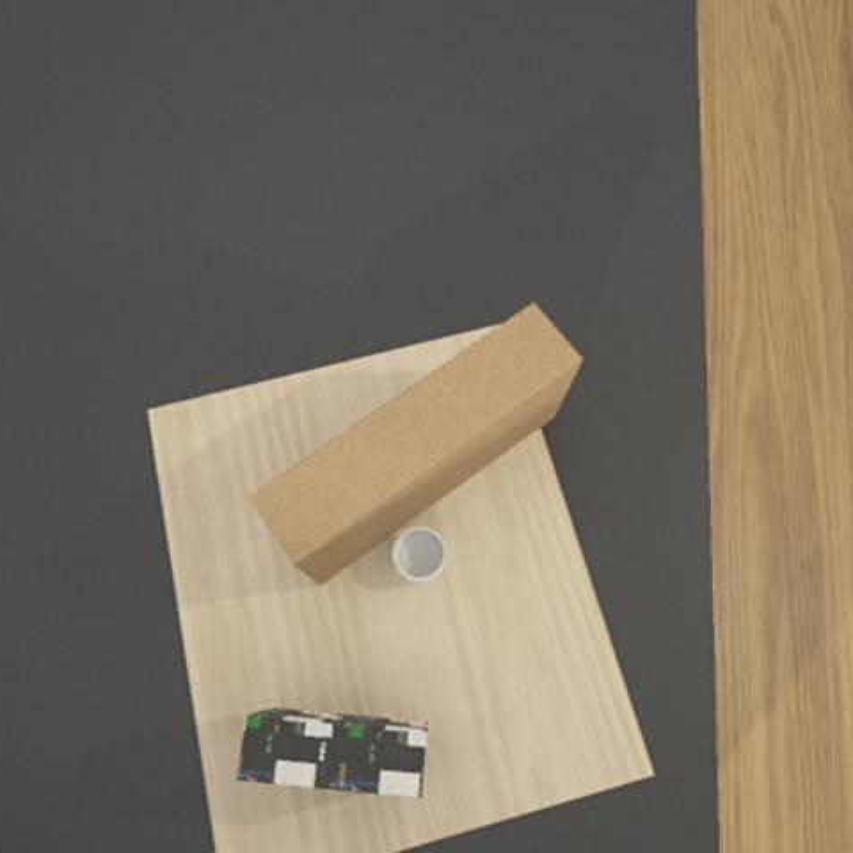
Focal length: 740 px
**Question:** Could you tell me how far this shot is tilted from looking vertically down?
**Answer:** Around 18°.

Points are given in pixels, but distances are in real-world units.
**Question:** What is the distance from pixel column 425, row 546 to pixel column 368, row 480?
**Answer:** Around 116 millimetres.

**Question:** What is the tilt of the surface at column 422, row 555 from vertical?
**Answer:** Around 90°.

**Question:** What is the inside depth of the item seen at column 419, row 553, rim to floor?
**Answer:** Around 18 millimetres.

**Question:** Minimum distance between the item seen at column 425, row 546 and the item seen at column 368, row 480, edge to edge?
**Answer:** Around 7 millimetres.

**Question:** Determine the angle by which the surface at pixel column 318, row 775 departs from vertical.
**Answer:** Around 90°.

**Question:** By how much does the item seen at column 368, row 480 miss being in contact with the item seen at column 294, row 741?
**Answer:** Around 84 millimetres.

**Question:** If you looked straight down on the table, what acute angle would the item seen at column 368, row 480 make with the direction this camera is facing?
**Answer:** Around 55°.

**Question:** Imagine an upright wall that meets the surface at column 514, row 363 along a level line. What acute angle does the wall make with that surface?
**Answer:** Around 90°.

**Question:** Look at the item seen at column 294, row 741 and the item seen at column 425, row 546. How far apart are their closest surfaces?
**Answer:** Around 91 millimetres.

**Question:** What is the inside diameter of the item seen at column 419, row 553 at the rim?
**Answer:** Around 34 millimetres.

